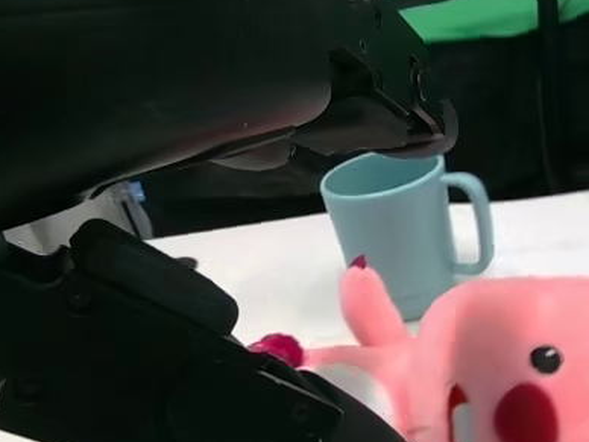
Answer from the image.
sensor-to-surface at (x=226, y=426) distance - 3.9 in
the surface at (x=298, y=375) observed depth - 4.3 in
closer: the surface at (x=125, y=325) or the surface at (x=471, y=383) - the surface at (x=125, y=325)
the surface at (x=107, y=375) z distance from camera - 3.6 in
deeper of the surface at (x=100, y=312) and the surface at (x=313, y=293) - the surface at (x=313, y=293)
